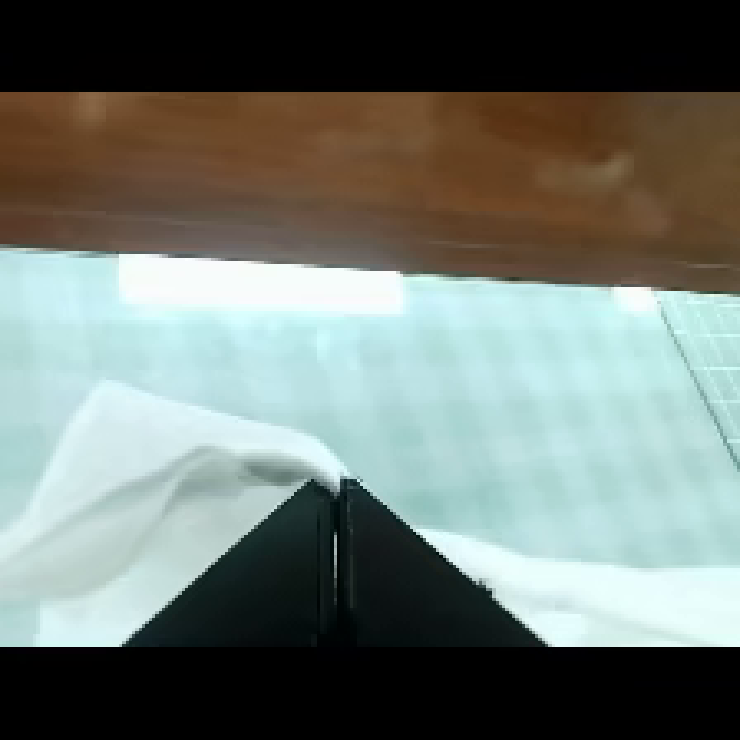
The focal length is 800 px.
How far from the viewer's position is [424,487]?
0.674 meters

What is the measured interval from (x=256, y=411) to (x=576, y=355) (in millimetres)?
410

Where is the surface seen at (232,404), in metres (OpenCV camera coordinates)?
(-0.086, 0.017, 0.613)

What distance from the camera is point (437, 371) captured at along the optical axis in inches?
29.39

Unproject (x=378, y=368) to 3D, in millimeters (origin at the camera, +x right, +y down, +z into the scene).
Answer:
(30, -13, 711)

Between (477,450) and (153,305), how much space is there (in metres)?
0.313

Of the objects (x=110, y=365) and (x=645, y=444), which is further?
(x=645, y=444)

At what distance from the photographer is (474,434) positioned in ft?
2.393

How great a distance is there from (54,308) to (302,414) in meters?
0.204

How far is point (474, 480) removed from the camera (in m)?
0.706

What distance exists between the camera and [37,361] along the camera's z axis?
54.9 cm

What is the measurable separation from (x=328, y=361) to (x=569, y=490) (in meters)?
0.270

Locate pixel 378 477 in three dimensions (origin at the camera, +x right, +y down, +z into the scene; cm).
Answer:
(2.7, 7.7, 64.9)

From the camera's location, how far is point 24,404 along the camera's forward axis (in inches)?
20.83

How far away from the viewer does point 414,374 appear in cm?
73.0

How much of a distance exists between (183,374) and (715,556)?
570mm

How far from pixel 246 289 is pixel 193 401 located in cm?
12.8

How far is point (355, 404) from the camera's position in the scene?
675 mm

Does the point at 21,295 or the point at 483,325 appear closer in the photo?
the point at 21,295

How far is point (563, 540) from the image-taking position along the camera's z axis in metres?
0.719
